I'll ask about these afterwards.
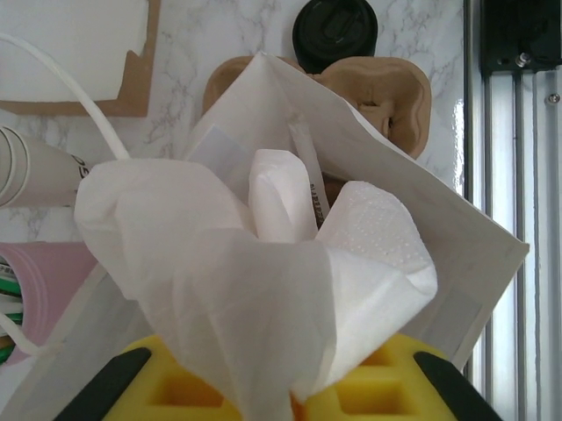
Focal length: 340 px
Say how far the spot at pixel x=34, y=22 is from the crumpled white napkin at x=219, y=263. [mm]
about 522mm
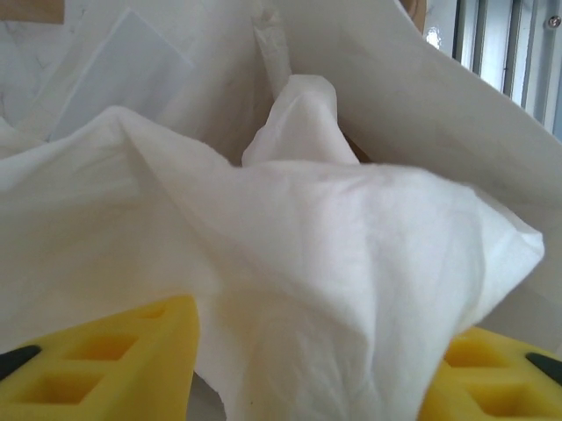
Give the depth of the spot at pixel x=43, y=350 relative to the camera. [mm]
about 64mm
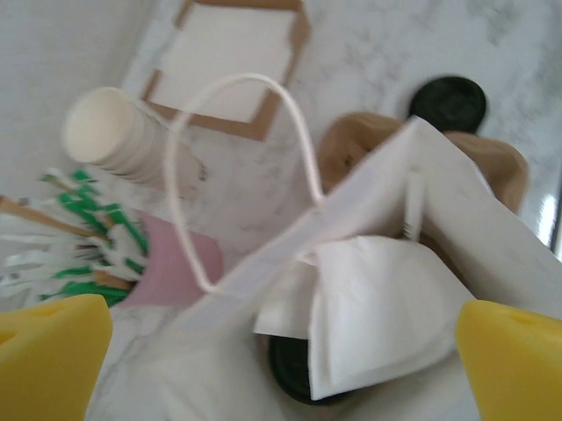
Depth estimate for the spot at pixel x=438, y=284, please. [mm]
about 252mm
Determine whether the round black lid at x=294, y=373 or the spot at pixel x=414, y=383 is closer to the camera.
the spot at pixel x=414, y=383
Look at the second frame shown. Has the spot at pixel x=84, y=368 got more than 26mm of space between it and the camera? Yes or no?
yes
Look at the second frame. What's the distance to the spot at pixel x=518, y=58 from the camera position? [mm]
about 310mm
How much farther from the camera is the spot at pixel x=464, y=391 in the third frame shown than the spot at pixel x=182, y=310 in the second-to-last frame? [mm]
87mm
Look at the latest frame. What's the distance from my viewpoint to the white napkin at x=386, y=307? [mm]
about 250mm
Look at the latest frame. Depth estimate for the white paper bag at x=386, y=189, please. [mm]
about 234mm
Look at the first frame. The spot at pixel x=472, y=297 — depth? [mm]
about 137mm
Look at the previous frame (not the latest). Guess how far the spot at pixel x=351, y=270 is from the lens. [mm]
about 63mm
